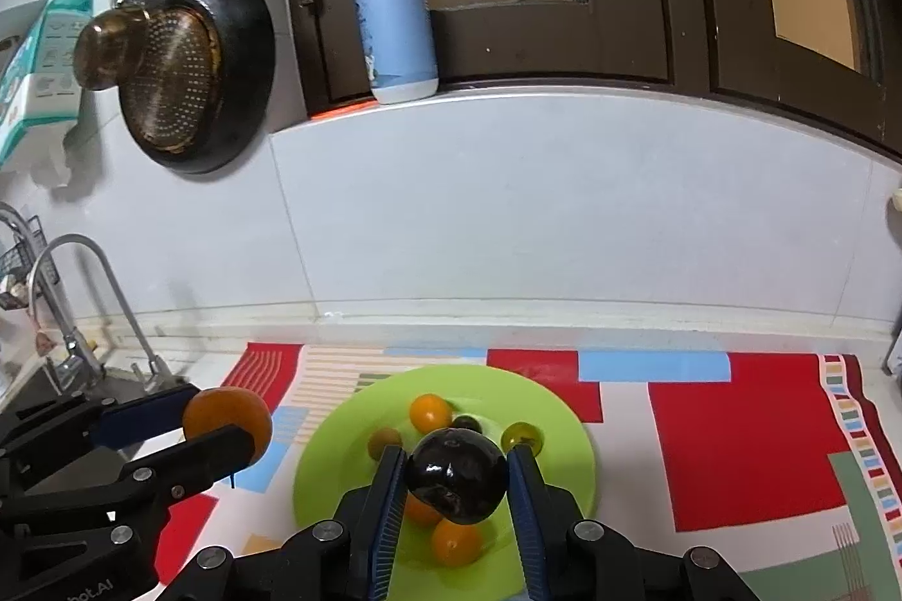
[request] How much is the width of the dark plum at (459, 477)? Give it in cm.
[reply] 2.9 centimetres.
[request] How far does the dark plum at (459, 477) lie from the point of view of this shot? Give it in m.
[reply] 0.105 metres.
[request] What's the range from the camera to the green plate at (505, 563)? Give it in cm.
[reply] 21.0 centimetres.
